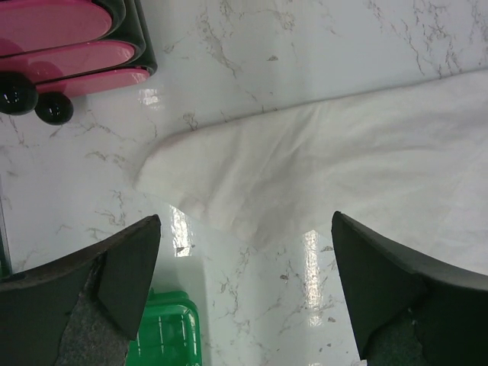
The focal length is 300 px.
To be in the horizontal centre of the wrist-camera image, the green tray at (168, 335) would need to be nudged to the right.
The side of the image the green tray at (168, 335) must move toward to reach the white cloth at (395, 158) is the right.
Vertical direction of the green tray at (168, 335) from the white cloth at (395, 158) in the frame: down
